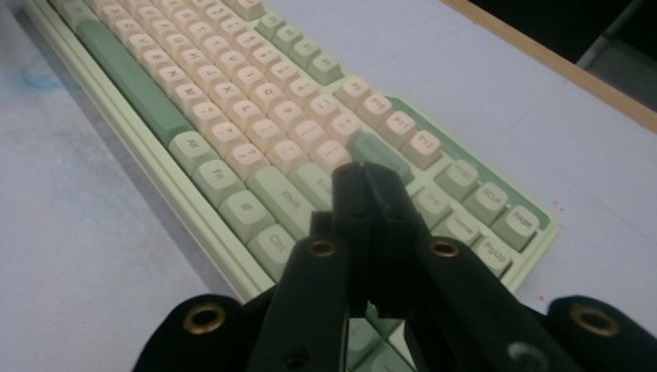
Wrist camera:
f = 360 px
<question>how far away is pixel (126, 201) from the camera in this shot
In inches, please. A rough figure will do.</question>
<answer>The camera is 7 in from pixel (126, 201).</answer>
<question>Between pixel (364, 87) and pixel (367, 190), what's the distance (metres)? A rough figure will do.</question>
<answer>About 0.15 m.</answer>
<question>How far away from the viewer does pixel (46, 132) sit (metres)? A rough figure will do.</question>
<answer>Depth: 0.20 m.</answer>
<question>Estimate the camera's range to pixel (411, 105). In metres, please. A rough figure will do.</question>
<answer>The depth is 0.23 m.</answer>
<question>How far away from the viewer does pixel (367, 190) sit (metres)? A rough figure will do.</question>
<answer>I'd estimate 0.09 m.</answer>
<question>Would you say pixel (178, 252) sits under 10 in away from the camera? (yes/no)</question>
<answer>Yes</answer>
